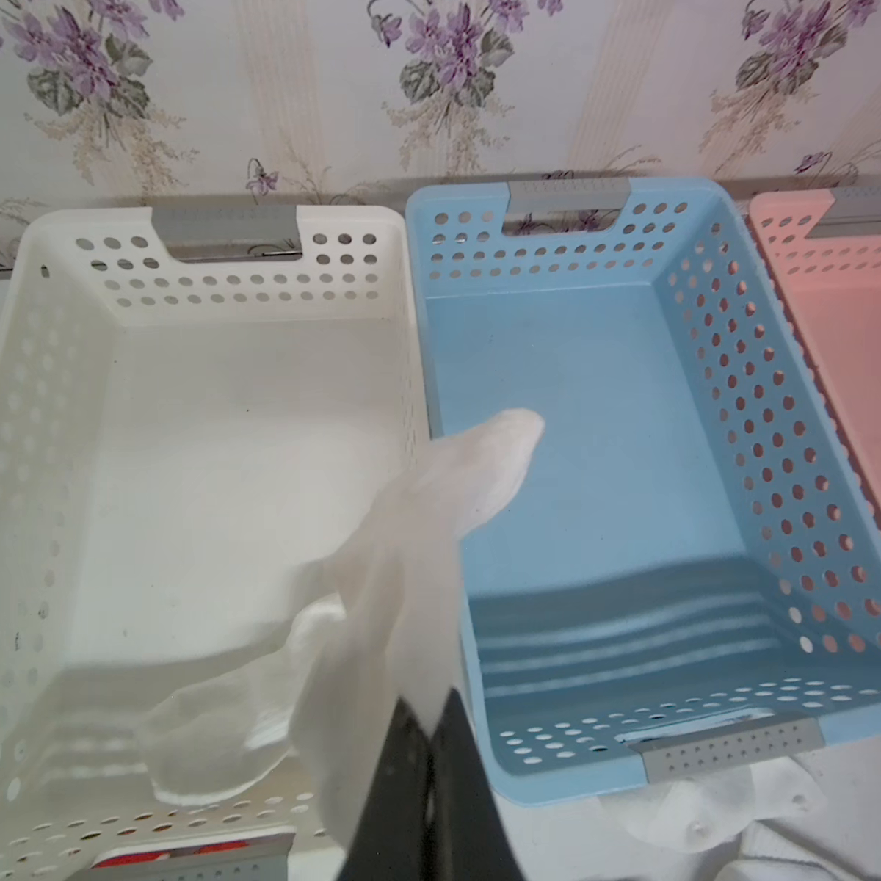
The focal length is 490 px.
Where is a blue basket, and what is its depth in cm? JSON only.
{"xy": [692, 628], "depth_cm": 29.8}
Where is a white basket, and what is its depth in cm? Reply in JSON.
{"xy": [202, 417], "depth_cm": 32.2}
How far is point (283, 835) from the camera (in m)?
0.194
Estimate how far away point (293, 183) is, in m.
0.355
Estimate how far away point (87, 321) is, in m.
0.308
